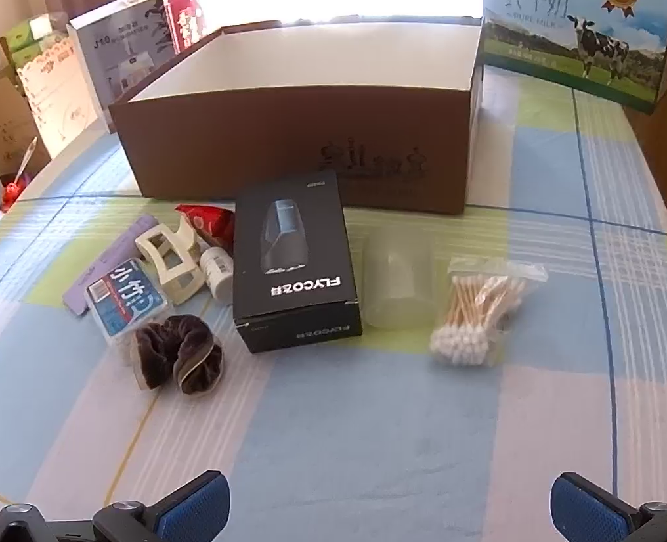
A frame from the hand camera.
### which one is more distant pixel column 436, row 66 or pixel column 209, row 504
Pixel column 436, row 66

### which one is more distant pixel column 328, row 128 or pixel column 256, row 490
Pixel column 328, row 128

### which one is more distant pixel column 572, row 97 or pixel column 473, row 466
Pixel column 572, row 97

